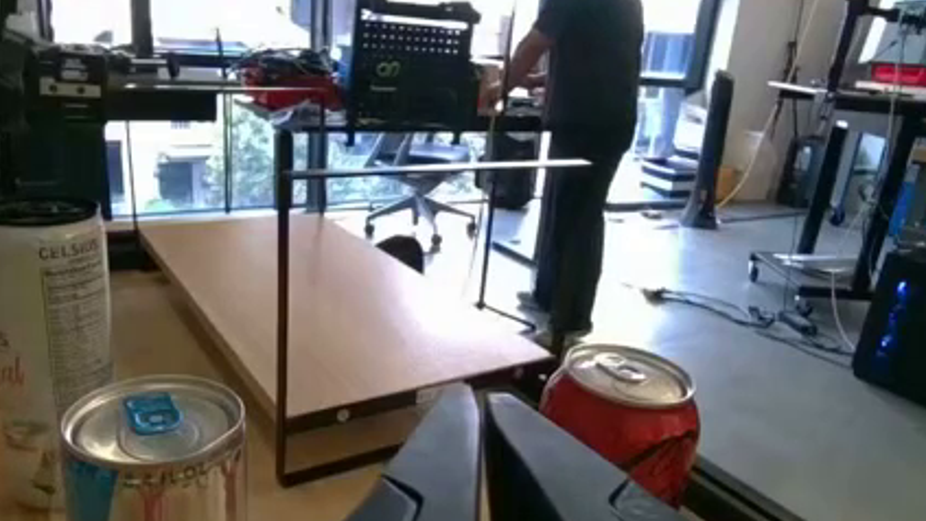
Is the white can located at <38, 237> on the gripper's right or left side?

left

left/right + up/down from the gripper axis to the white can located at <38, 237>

left 0.184 metres, then down 0.029 metres

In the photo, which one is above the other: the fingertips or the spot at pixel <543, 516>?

the fingertips

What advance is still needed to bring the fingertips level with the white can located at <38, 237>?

roughly 0.206 metres

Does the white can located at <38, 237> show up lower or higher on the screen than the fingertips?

higher

